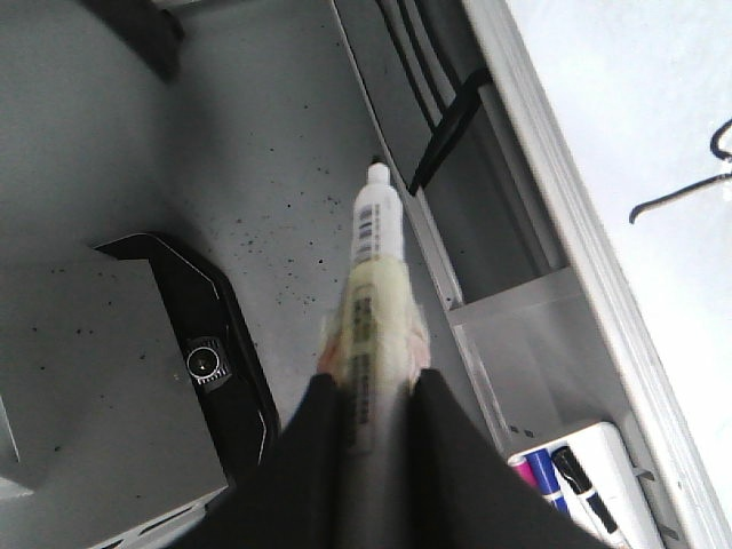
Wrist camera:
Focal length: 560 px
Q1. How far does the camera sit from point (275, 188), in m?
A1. The depth is 1.124 metres.

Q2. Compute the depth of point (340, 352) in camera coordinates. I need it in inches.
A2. About 4.8 inches.

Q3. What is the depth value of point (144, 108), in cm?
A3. Looks like 112.8 centimetres.

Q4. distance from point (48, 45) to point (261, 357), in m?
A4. They're about 0.759 metres apart.

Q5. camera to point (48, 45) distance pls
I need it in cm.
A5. Depth: 113.2 centimetres.

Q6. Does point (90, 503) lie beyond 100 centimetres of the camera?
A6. No.

